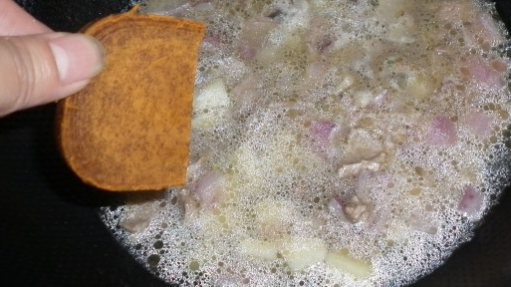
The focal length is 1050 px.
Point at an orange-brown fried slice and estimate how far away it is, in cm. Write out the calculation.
Location: (134, 104)
Edge pixels: (109, 189), (162, 16)
Apparent size = √((162 − 109)² + (189 − 16)²) = 181 px
Physical size ≈ 7.2 cm
Distance from the camera = focal length × physical size / apparent size = 1050 × 7.2 / 181 = 41.8 cm
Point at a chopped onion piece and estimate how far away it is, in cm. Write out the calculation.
Location: (210, 105)
Edge pixels: (199, 128), (222, 79)
Apparent size = √((222 − 199)² + (128 − 79)²) = 54 px
Physical size ≈ 2.6 cm
Distance from the camera = focal length × physical size / apparent size = 1050 × 2.6 / 54 = 50.6 cm
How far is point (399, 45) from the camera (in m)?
0.516
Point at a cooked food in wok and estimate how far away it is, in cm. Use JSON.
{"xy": [330, 122], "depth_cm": 49.8}
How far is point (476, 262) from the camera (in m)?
0.447
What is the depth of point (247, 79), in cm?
51.6
